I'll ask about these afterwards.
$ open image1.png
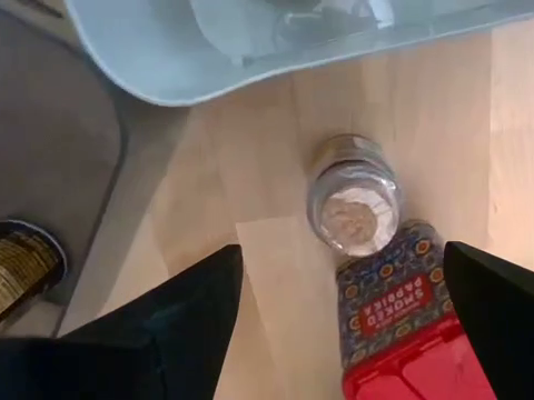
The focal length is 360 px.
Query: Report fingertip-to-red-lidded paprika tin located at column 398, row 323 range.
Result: 6 centimeters
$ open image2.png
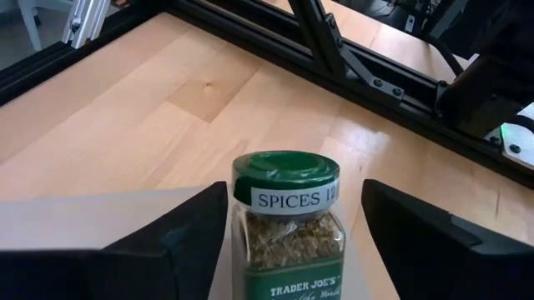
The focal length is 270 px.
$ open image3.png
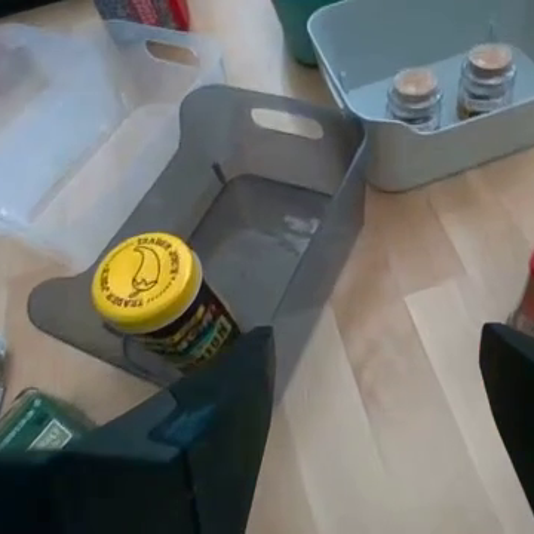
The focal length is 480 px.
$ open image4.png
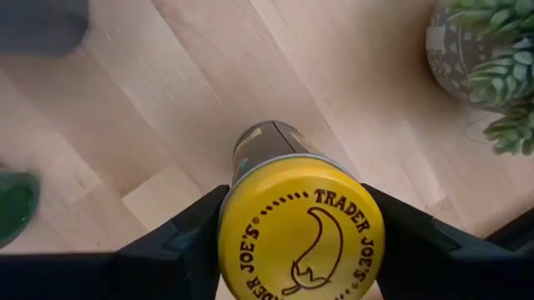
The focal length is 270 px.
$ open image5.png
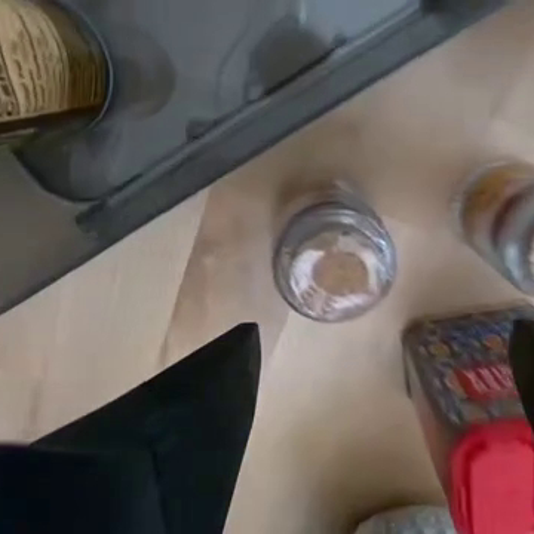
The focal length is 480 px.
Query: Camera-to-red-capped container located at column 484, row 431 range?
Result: 15 centimeters
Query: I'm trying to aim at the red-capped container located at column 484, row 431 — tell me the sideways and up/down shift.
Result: Right: 4 centimeters, then down: 5 centimeters
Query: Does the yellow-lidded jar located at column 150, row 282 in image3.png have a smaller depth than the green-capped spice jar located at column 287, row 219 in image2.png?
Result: No
